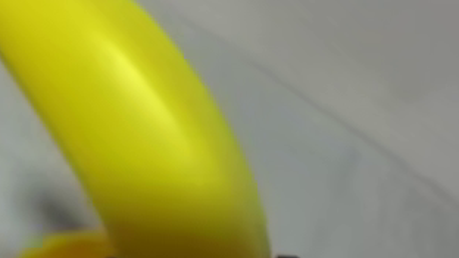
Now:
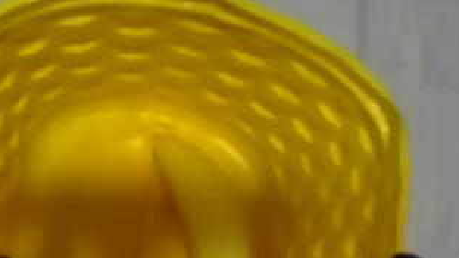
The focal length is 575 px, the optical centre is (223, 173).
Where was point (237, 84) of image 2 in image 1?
out of view
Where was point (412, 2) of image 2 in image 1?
out of view
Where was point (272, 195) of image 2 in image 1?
out of view
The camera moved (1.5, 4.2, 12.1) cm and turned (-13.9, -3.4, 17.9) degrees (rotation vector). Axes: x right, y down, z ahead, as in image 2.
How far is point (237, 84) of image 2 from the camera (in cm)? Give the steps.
In image 1: out of view, so can't triangulate
Depth ~ 26.8 cm
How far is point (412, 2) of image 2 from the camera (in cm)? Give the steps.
In image 1: out of view, so can't triangulate
Depth ~ 36.0 cm
